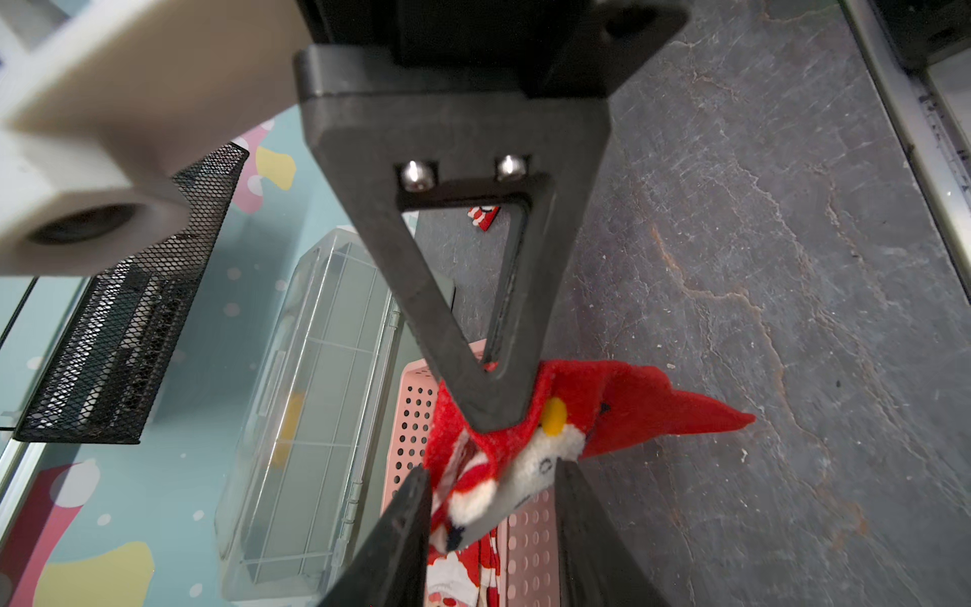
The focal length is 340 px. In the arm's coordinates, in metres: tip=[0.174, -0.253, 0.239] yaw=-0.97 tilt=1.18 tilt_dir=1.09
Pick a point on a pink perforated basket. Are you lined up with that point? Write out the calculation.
Pink perforated basket: pixel (527, 532)
Where the gripper would land if it went straight down: (490, 486)
Error right in the image ≈ -0.157 m (measured in the arm's xy plane; from this camera angle, the point appears right of the landing spot)
Error up in the image ≈ -0.033 m
Image right, in the arm's axes = (cos(yaw), sin(yaw)) = (cos(-0.97), sin(-0.97)) = (0.565, -0.825)
Image up, in the arm's axes = (-sin(yaw), cos(yaw)) = (0.825, 0.565)
Move = error right * image right + error up * image up = -0.157 * (0.565, -0.825) + (-0.033) * (0.825, 0.565) = (-0.116, 0.111) m
New position = tip + move = (0.174, -0.253) + (-0.116, 0.111) = (0.058, -0.142) m
Distance to move = sqrt((-0.116)^2 + 0.111^2) = 0.161 m
Lined up (within 0.02 m)? 0.161 >= 0.02, so no
